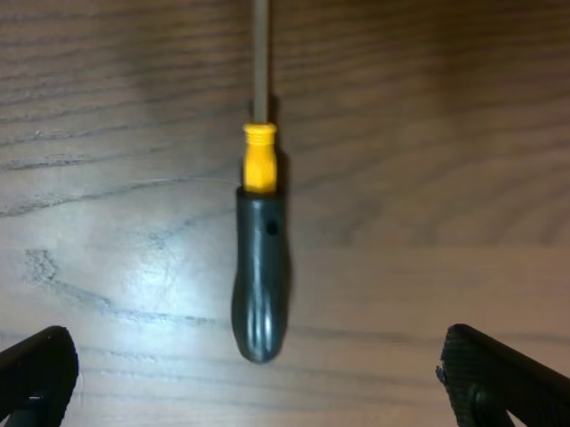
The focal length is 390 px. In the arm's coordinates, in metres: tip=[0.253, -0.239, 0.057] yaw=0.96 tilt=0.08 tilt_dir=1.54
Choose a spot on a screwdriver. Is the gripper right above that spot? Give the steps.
Screwdriver: at (261, 284)
Going straight down, the gripper lands at: (241, 254)
Error right in the image ≈ 0.007 m
Error up in the image ≈ -0.012 m
Image right, in the arm's axes = (cos(yaw), sin(yaw)) = (cos(0.96), sin(0.96)) = (0.574, 0.819)
Image up, in the arm's axes = (-sin(yaw), cos(yaw)) = (-0.819, 0.574)
Move = error right * image right + error up * image up = 0.007 * (0.574, 0.819) + (-0.012) * (-0.819, 0.574) = (0.014, -0.001) m
New position = tip + move = (0.253, -0.239) + (0.014, -0.001) = (0.267, -0.240) m
Distance to move = sqrt(0.014^2 + (-0.001)^2) = 0.014 m
Lined up (within 0.02 m)? 0.014 < 0.02, so yes
